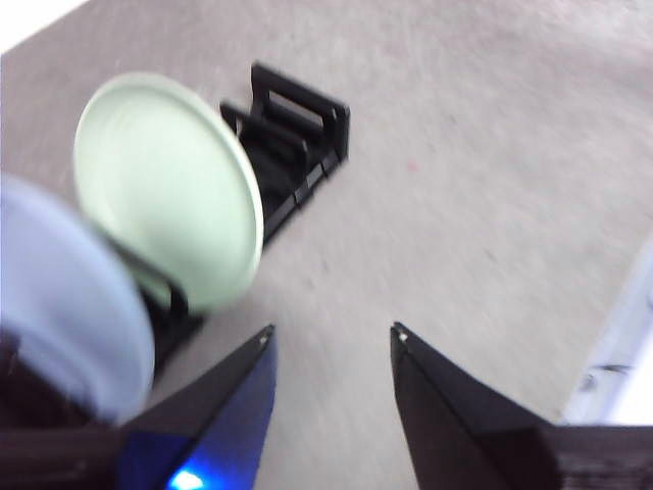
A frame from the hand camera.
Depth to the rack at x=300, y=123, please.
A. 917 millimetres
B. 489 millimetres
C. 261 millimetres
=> B
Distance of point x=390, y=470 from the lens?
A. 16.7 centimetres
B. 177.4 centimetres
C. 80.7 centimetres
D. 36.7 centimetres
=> D
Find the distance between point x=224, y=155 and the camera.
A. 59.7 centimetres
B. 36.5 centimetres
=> B
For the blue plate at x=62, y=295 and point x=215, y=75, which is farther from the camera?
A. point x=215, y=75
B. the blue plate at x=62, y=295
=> A
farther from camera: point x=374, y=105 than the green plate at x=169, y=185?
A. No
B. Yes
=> B
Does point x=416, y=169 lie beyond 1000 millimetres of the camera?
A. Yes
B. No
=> B
